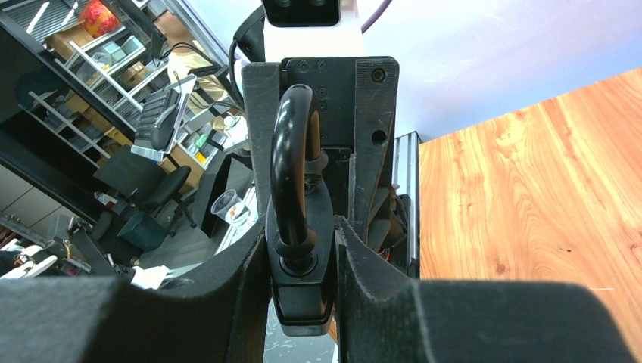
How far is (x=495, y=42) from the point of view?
1.990 ft

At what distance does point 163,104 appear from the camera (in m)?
0.73

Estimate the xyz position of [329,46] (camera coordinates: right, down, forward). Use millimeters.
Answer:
(7, -77, 187)

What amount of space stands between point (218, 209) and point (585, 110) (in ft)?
2.78

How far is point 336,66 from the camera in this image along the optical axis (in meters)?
0.18

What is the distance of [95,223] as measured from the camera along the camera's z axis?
3680 millimetres

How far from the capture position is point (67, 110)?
3.97 metres

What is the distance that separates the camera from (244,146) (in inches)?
57.94

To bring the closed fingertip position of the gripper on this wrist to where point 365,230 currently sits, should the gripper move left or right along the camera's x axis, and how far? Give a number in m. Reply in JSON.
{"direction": "right", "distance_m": 0.028}

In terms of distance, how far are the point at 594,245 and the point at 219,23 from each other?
75.7 cm

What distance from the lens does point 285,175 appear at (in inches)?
3.44

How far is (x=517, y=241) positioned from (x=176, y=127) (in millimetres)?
641

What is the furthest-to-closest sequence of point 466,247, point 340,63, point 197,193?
point 197,193 → point 466,247 → point 340,63

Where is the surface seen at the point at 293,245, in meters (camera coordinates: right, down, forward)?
(-0.008, 0.021, 0.101)

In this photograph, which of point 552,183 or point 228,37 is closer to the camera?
point 552,183

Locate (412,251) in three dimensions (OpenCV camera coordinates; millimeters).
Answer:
(162, 122, 553)

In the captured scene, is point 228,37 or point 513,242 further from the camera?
point 228,37

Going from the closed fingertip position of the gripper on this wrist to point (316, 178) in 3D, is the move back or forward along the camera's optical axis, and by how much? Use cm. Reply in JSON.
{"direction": "back", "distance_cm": 2.4}

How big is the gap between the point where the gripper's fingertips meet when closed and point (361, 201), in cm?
2.9

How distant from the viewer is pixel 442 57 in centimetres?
65.0

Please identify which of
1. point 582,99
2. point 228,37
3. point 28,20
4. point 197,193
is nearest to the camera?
point 582,99

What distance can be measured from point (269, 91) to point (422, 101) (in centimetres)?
62.4

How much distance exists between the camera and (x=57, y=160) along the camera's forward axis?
3.83 m

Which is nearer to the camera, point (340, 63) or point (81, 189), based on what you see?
point (340, 63)

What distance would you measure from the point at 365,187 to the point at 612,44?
2.226 feet

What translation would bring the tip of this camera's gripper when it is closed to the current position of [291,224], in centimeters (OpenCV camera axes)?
(-0.2, -0.6, -5.3)

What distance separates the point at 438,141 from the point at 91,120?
15.280 ft
